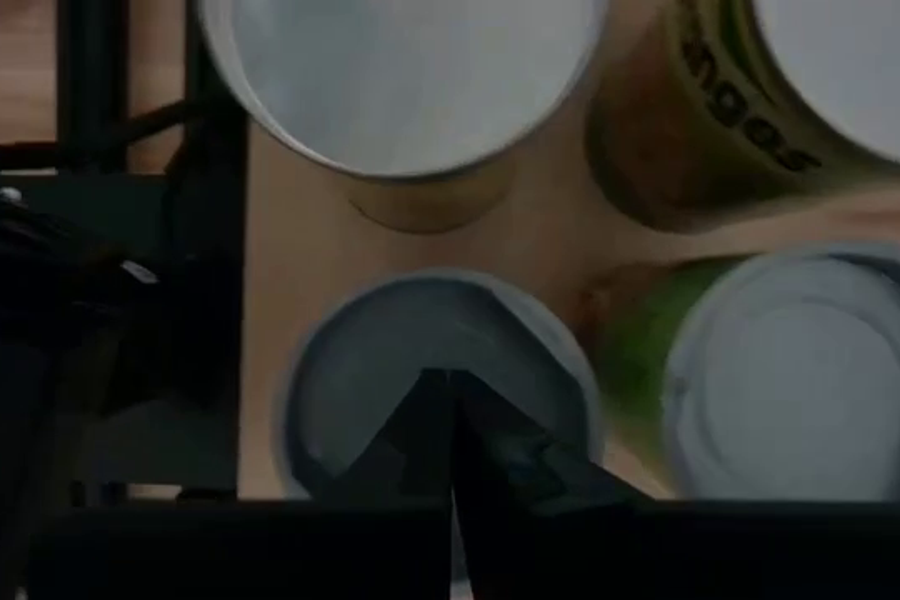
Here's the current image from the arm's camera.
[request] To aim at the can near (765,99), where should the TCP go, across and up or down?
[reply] Move 0.052 m right and 0.057 m up.
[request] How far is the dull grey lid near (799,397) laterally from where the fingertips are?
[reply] Approximately 0.067 m right.
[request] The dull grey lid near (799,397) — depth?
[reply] About 0.105 m.
